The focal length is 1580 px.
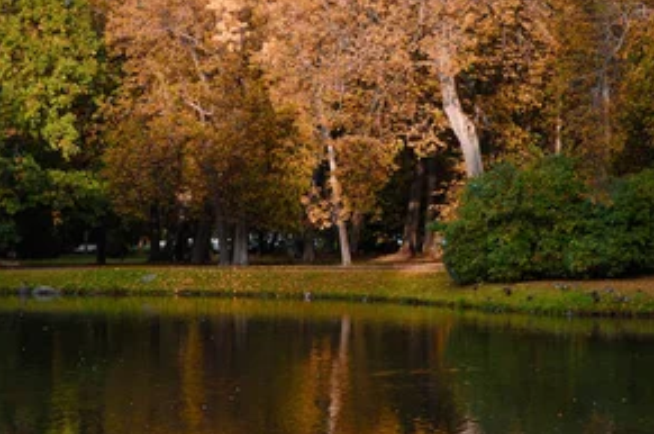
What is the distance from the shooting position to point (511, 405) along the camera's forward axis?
74.6 feet

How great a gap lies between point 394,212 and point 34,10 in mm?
17677

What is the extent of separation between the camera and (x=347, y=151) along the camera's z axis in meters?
51.7

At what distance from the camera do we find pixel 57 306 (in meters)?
46.3

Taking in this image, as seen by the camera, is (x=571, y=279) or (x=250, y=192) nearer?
(x=571, y=279)

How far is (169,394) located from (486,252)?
21363 millimetres

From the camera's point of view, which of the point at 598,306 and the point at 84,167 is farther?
the point at 84,167

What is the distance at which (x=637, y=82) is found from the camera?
44.7 m

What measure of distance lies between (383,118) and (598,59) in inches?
436

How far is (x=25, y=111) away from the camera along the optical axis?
5916 cm

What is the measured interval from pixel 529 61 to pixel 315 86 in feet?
22.8

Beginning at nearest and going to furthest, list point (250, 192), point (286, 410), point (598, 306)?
point (286, 410), point (598, 306), point (250, 192)

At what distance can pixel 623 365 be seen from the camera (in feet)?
90.8

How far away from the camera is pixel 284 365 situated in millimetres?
28730

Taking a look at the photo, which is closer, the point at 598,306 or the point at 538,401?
the point at 538,401

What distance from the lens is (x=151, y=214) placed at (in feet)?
232

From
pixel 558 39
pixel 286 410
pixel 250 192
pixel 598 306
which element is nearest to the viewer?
pixel 286 410

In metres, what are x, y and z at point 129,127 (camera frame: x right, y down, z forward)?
(-7.10, -3.24, 57.46)

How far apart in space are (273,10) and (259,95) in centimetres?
531

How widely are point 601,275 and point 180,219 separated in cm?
2502

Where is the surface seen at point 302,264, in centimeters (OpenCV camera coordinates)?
(-94, 180, 6107)

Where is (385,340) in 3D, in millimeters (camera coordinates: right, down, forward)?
(1237, 2606, 33535)

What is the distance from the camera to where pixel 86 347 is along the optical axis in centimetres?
3299
